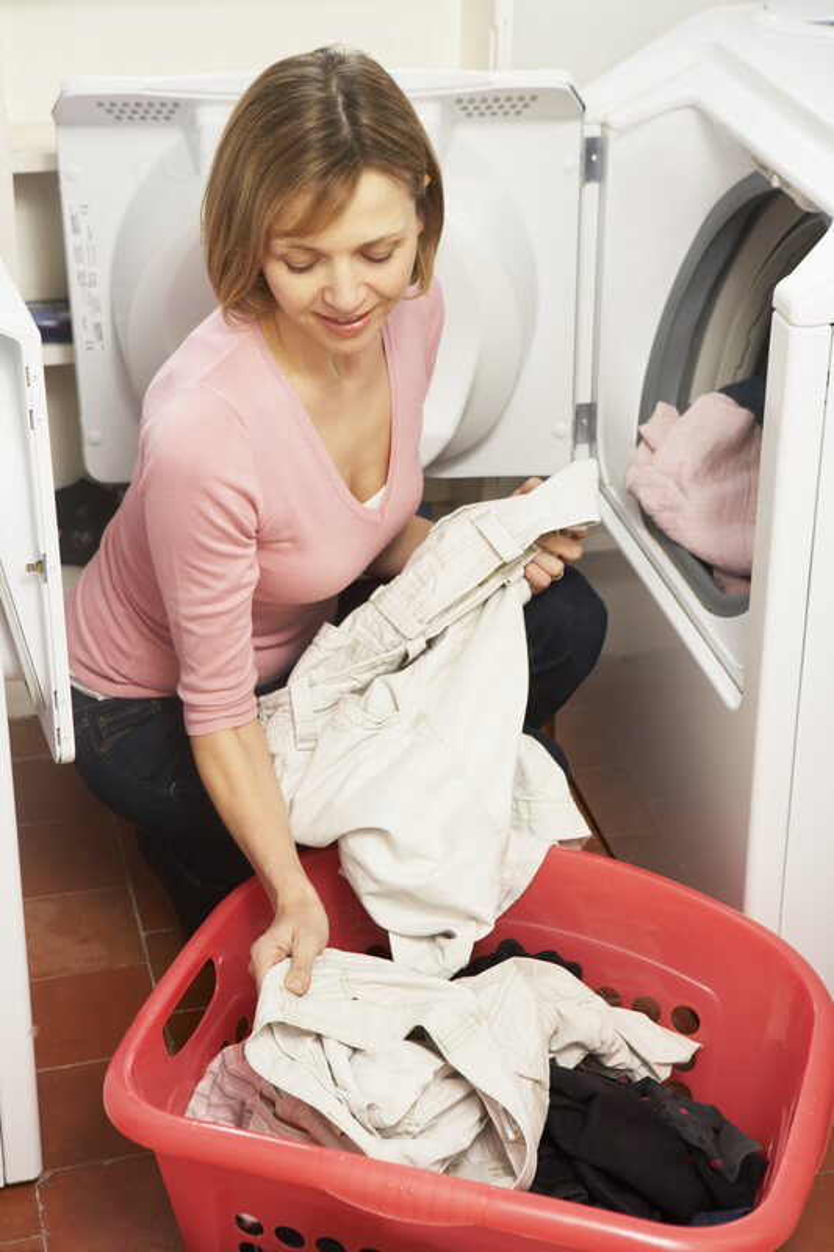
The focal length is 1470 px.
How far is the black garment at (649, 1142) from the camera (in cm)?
142.0
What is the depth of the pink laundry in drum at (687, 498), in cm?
188.3
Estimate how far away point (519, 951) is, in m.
1.659
